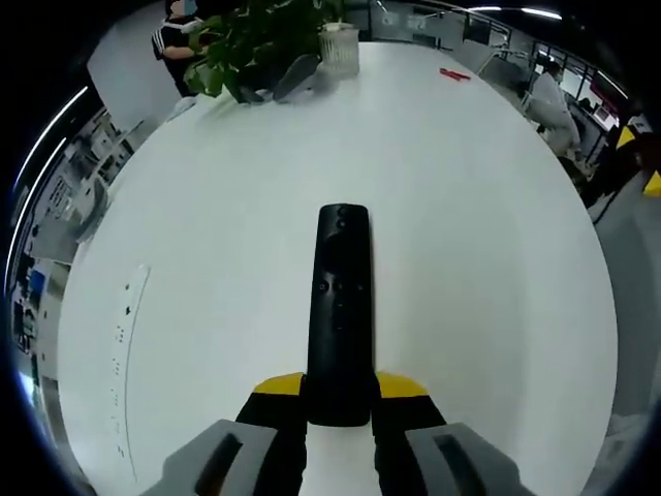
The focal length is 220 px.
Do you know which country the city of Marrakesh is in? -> Morocco
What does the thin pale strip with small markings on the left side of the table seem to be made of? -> It seems to be made of plastic.
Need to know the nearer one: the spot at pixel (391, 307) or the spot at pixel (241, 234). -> The spot at pixel (391, 307)
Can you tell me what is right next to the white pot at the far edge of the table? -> A leafy green plant is next to the white pot.
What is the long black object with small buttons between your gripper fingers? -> It is a remote control.
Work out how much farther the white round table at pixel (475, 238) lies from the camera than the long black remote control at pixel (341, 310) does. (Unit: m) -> 0.041 meters
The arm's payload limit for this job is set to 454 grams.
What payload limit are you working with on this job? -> 454 grams
